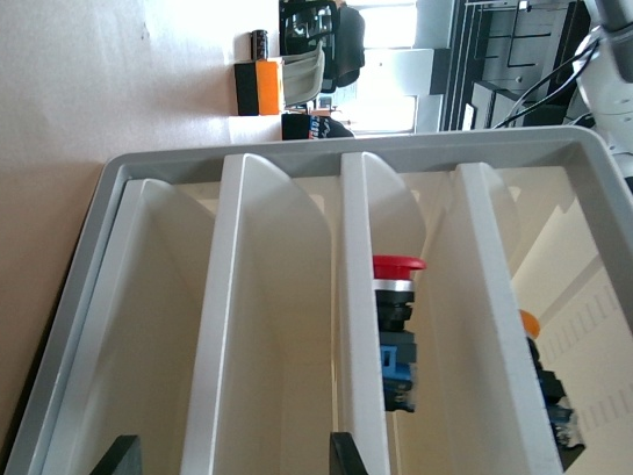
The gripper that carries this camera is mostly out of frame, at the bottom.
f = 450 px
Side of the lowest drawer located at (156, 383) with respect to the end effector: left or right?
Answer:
left
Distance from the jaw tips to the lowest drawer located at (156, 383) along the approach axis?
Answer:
12.1 cm
